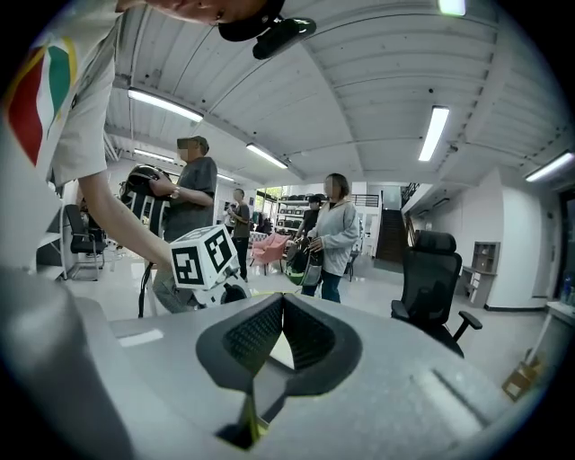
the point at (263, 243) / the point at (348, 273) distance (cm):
218
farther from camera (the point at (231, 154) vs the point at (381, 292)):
point at (231, 154)
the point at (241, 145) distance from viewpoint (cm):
287
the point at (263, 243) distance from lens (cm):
309
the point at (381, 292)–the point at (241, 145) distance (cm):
438
